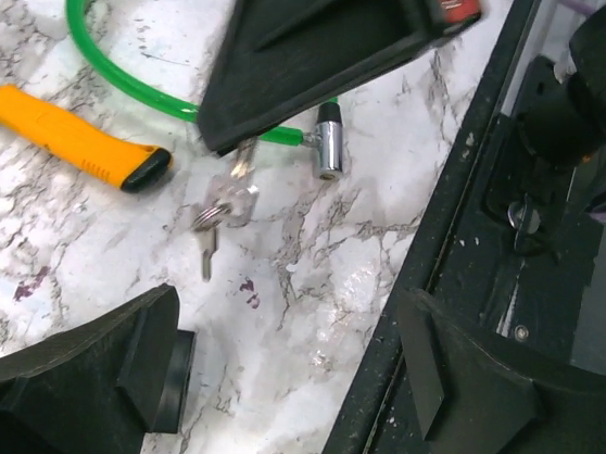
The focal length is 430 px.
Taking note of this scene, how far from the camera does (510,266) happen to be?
342 millimetres

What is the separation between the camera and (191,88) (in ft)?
1.08

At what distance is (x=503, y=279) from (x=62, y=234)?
1.060 feet

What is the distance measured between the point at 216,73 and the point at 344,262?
0.19 m

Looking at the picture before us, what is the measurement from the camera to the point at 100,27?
1.084 ft

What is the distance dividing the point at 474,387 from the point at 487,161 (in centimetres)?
33.0

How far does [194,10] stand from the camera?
14.05 inches

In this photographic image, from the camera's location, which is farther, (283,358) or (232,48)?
(283,358)

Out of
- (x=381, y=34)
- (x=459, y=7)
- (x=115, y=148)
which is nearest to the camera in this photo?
(x=459, y=7)

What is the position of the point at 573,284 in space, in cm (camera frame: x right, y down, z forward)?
(22.6, 4.8, 34.8)

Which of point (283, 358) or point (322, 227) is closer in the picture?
point (283, 358)

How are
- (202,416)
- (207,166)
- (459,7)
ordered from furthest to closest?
(207,166) → (202,416) → (459,7)

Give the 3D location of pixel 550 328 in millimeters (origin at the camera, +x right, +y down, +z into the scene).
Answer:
(195, 80, 328)

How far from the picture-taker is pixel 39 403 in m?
0.07

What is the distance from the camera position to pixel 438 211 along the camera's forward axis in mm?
348

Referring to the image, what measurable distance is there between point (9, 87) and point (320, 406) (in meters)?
0.29

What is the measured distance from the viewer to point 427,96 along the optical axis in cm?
38.6

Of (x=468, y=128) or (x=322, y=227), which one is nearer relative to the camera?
(x=322, y=227)

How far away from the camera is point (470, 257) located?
1.113 feet

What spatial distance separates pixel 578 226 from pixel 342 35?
334mm

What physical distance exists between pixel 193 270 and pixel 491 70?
342 millimetres

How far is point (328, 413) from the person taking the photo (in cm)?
27.2

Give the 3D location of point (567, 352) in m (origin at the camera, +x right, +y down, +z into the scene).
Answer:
(0.207, 0.098, 0.325)
